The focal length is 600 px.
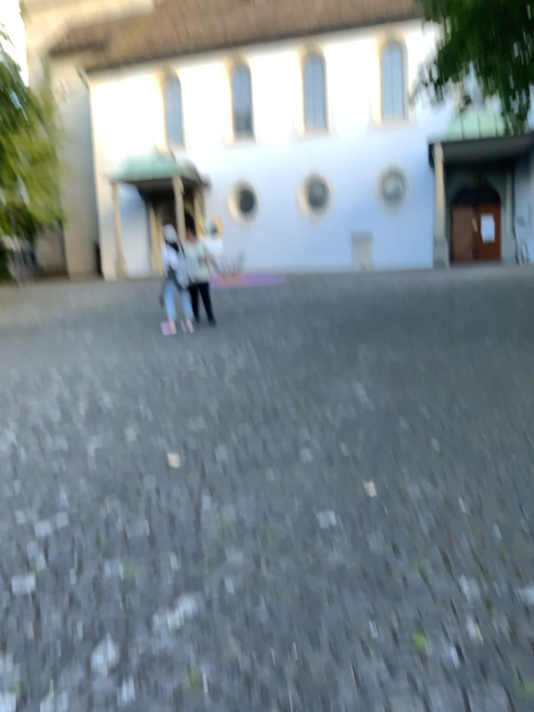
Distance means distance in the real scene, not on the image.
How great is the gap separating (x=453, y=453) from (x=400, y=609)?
170cm

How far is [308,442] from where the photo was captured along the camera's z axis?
409 centimetres

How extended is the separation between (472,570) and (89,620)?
1481 millimetres

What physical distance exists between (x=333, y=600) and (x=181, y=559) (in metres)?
0.74

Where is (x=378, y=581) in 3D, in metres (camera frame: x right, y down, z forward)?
(0.44, 0.91, 2.32)

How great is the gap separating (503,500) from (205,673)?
173cm

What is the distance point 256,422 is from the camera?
4.60 m

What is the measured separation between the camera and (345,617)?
2.11 metres

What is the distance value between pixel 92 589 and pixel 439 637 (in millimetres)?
1359

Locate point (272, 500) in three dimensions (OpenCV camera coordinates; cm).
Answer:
(4, 81, 318)

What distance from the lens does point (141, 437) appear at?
4.45 m

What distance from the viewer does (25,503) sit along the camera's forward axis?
11.1ft

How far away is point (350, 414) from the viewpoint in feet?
15.3

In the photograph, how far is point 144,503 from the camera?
10.7 feet

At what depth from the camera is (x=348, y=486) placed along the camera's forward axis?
329 centimetres

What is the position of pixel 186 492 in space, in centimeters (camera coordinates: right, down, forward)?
(-45, 81, 337)

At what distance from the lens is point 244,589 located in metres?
2.34
